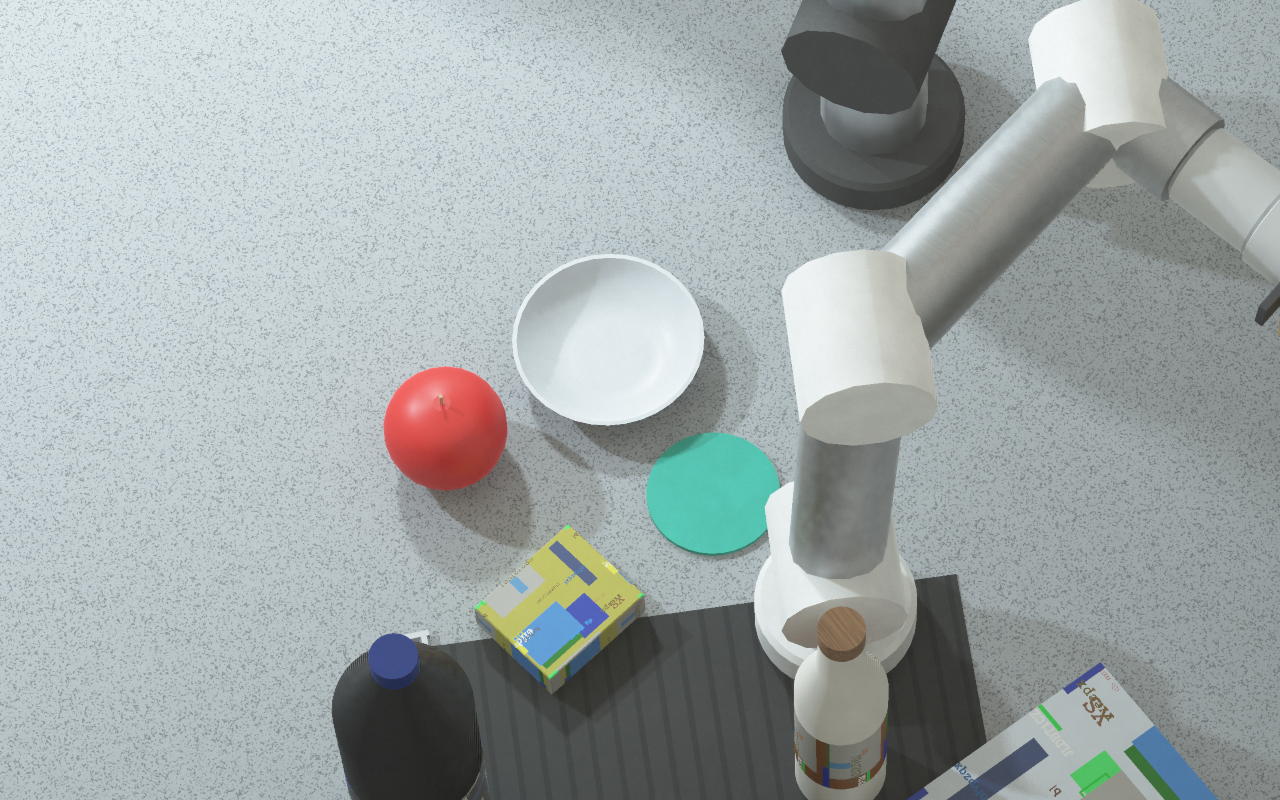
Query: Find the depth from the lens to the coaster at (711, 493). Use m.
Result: 3.37
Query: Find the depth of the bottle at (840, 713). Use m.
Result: 3.13
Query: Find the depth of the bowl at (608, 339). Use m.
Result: 3.42
